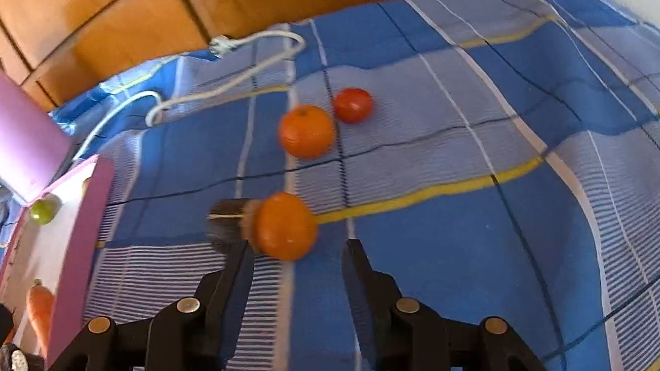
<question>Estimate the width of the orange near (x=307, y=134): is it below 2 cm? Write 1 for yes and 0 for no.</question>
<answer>0</answer>
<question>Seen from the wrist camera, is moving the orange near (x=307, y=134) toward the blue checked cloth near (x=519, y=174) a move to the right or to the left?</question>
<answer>right</answer>
